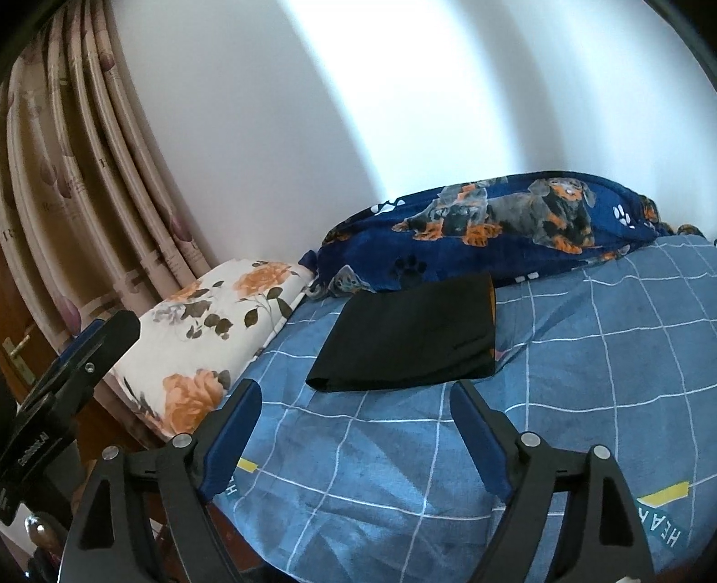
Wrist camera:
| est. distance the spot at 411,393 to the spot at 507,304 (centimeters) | 23.0 |
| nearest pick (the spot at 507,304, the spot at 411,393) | spot at 411,393 |
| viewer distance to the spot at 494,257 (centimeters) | 46.9 |
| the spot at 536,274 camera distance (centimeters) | 45.0 |
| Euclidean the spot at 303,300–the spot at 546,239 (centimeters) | 61.6 |
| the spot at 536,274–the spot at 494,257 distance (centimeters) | 9.3 |
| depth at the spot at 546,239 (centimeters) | 42.4 |
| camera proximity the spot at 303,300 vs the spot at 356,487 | spot at 356,487 |
